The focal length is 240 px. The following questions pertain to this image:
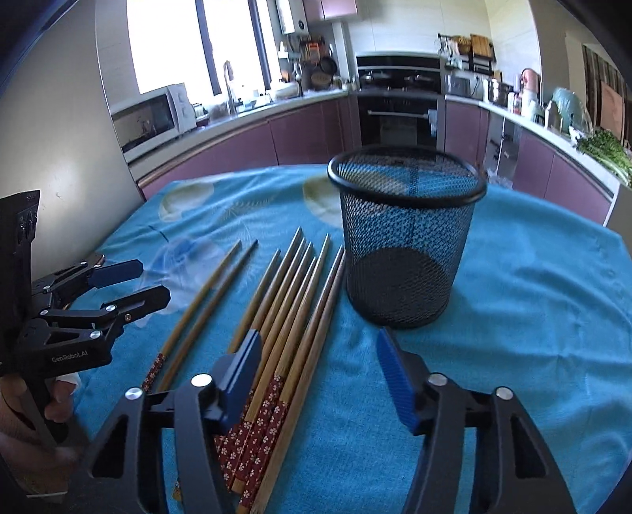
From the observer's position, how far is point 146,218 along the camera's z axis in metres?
0.369

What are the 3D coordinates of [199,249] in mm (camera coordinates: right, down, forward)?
(-137, -28, 258)

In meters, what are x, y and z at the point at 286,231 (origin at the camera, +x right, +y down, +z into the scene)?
(-0.033, -0.046, 0.257)

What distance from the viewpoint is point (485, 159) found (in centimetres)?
147.9

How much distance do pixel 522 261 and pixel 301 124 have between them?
145.3cm

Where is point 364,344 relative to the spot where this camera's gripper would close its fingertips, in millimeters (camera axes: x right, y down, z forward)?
(29, 9, 21)

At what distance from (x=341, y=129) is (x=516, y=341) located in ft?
7.466

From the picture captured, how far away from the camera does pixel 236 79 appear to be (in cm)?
105.0

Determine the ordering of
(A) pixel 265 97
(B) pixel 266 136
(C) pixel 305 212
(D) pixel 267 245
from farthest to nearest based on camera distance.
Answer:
(A) pixel 265 97 → (B) pixel 266 136 → (C) pixel 305 212 → (D) pixel 267 245

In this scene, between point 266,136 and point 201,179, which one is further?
point 266,136

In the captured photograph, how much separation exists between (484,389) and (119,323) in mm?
224

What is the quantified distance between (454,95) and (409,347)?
8.089ft

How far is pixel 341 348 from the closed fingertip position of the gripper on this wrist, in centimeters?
2.8

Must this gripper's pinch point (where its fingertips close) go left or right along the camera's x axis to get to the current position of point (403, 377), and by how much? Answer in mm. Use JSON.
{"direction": "right", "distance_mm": 30}

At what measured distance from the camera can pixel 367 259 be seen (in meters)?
0.131

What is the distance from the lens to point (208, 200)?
0.354 meters

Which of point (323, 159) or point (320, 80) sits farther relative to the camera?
point (320, 80)

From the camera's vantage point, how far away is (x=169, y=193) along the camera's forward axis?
1.380ft

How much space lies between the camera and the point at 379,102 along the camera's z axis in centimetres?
178.7

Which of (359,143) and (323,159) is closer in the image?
(323,159)

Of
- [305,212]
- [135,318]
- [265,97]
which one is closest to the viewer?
[135,318]

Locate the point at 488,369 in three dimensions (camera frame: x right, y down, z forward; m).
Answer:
(0.108, 0.061, 0.116)

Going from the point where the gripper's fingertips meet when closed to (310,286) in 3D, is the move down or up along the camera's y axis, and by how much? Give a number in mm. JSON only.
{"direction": "up", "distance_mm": 26}

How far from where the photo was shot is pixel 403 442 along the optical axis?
0.329 ft

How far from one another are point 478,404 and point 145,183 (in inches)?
30.87

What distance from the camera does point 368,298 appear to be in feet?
0.503

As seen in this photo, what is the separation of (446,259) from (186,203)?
0.405 meters
